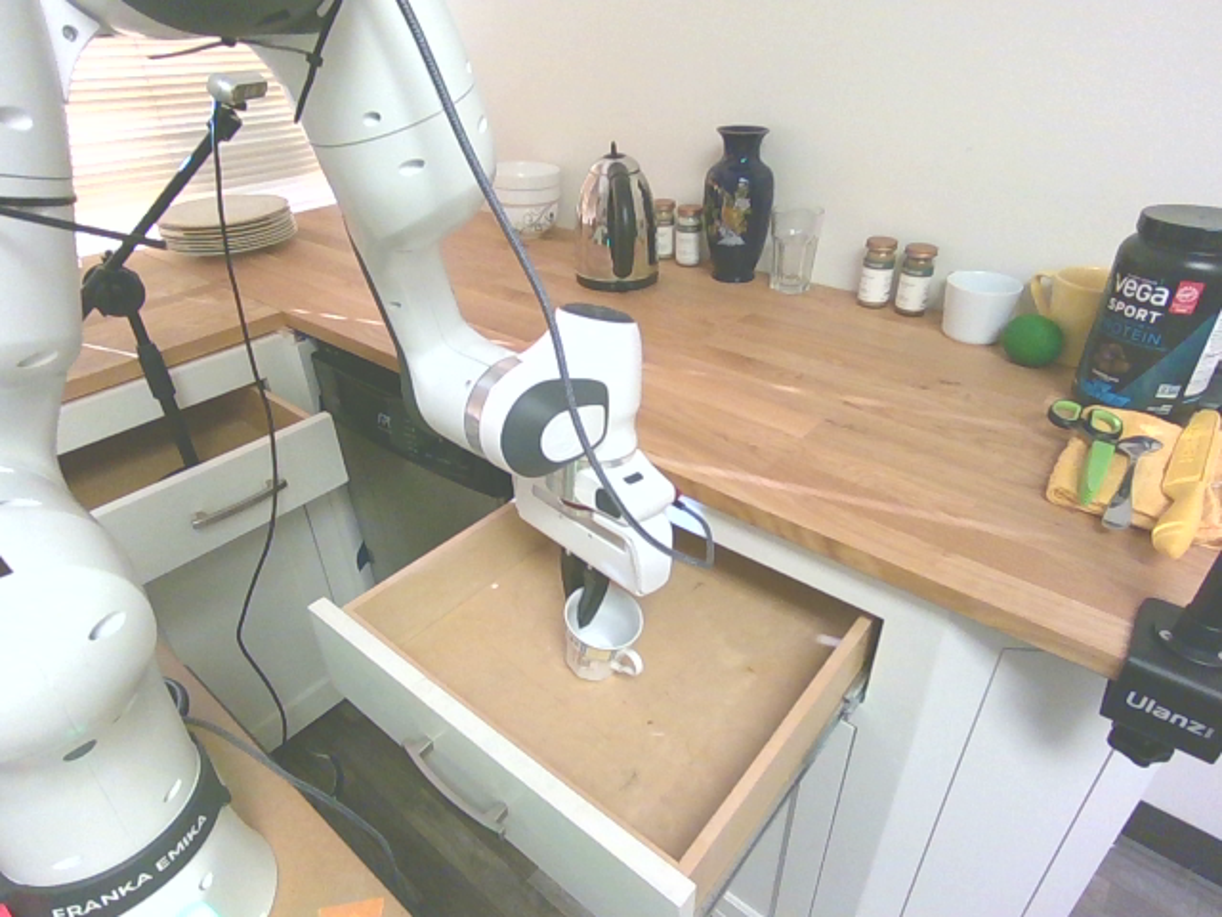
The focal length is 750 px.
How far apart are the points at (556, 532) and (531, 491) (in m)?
0.051
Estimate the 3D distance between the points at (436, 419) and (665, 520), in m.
0.227
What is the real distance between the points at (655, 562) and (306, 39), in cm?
48.0
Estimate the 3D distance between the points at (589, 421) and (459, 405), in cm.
10.8
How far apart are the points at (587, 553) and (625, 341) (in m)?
0.223
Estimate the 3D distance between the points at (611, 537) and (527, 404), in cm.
18.8
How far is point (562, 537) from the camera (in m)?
0.770
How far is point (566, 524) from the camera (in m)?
0.759
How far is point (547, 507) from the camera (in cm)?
77.6
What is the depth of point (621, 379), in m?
0.653
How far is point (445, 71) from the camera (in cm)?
42.0
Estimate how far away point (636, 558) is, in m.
0.682
